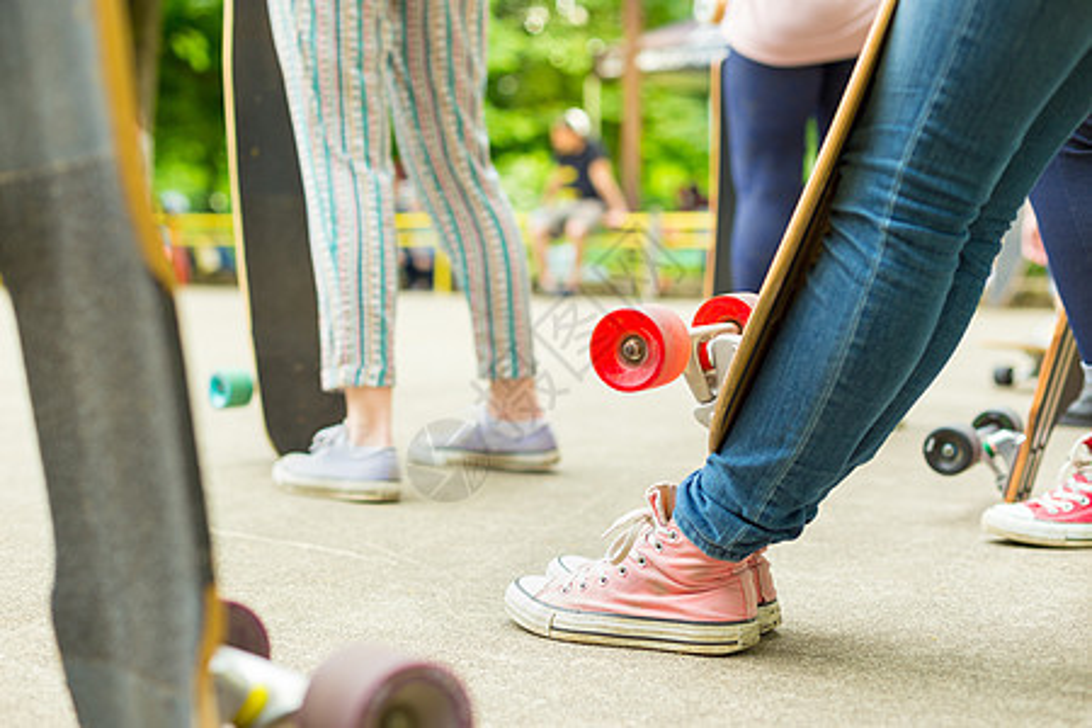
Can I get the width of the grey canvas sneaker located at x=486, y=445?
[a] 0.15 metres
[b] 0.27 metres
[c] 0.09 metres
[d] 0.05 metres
[c] 0.09 metres
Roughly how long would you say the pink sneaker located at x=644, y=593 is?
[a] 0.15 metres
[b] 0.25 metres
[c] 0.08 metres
[b] 0.25 metres
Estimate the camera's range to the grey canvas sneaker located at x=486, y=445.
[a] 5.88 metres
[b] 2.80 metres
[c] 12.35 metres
[b] 2.80 metres
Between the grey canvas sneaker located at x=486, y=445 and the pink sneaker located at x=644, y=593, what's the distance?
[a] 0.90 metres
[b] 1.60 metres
[a] 0.90 metres
